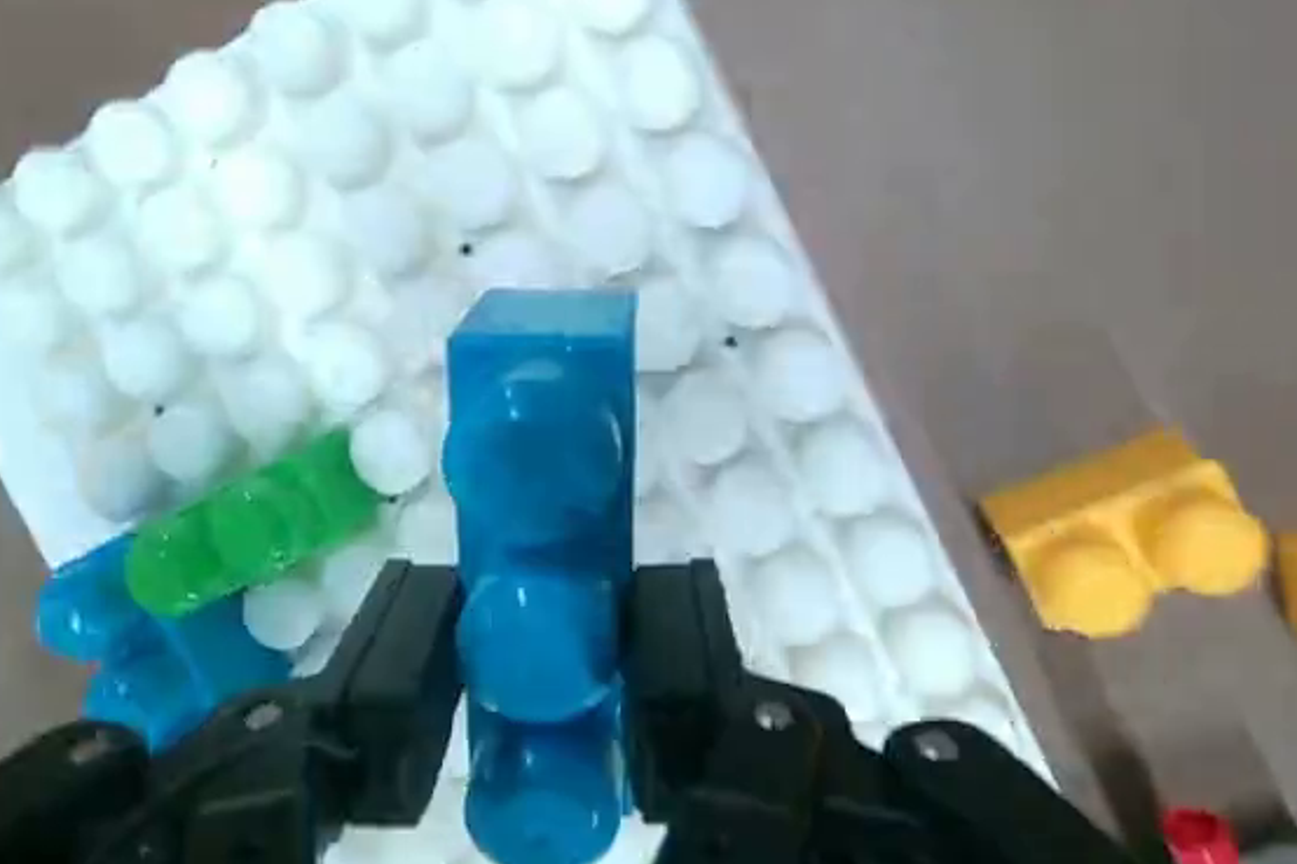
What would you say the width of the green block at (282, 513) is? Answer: approx. 3.0 cm
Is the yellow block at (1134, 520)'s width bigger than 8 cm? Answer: no
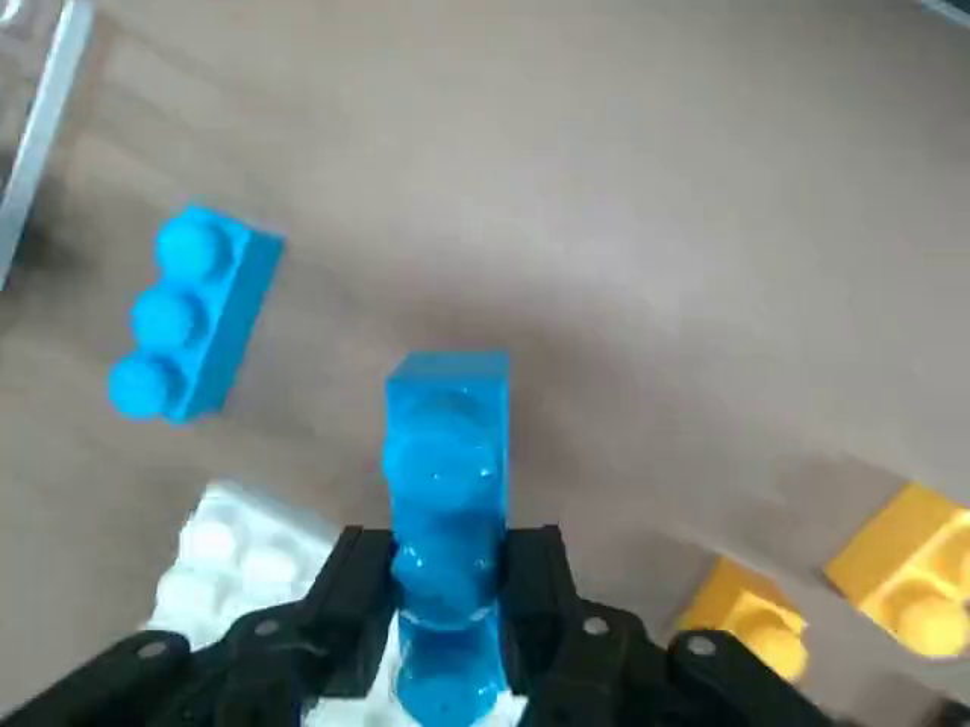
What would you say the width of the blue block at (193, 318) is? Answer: approx. 5.5 cm
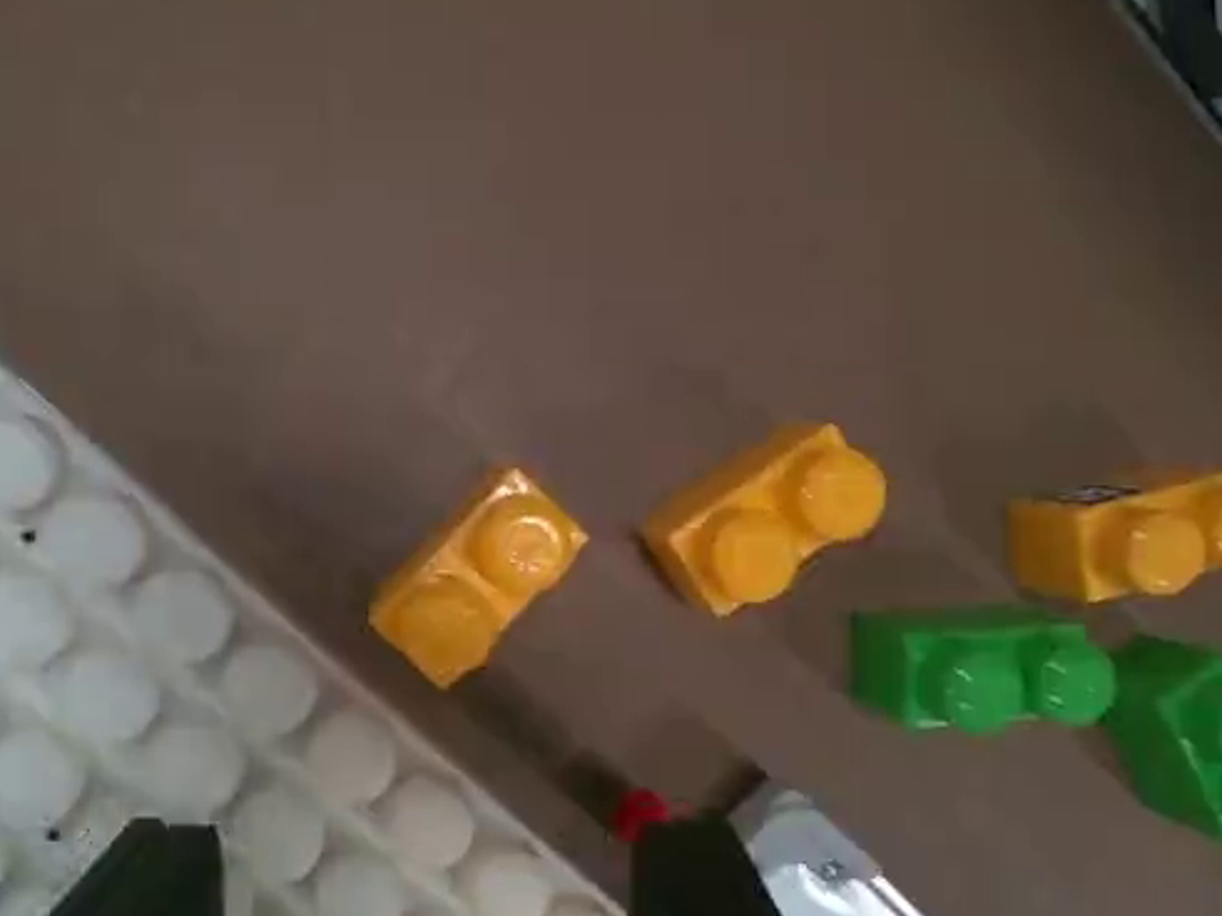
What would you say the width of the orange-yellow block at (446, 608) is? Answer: approx. 3.4 cm
